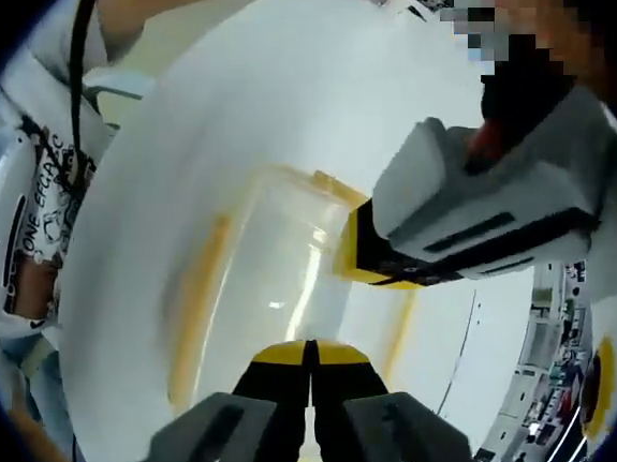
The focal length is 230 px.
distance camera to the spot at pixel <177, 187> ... 17.4 cm.
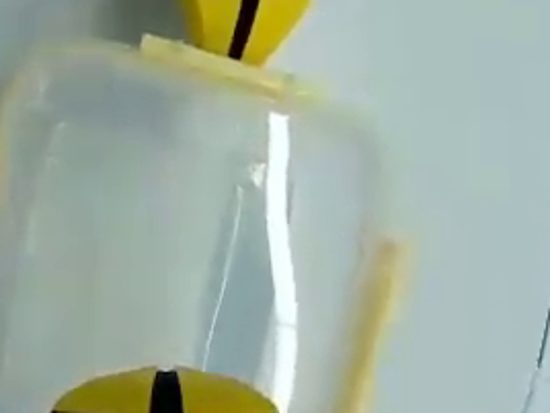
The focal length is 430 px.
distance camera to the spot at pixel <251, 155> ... 22.2 cm.
